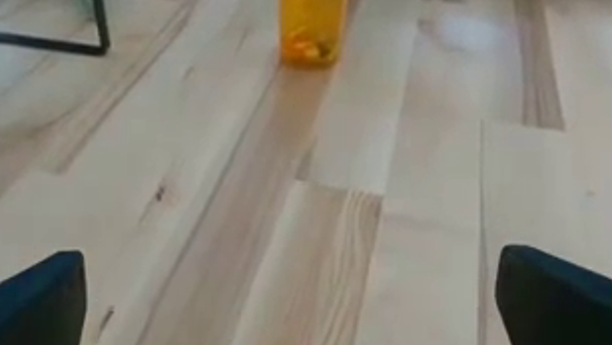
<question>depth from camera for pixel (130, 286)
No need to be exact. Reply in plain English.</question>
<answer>I'd say 258 mm.</answer>
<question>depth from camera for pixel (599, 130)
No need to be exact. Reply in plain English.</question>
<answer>I'd say 367 mm.</answer>
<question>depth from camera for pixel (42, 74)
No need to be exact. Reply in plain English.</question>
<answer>I'd say 387 mm.</answer>
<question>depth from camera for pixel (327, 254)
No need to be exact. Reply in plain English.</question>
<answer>I'd say 280 mm.</answer>
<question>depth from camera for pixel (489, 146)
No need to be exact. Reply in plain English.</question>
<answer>I'd say 350 mm.</answer>
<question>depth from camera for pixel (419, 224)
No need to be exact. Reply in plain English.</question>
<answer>I'd say 299 mm.</answer>
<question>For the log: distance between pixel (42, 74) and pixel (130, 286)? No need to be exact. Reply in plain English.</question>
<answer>192 mm</answer>
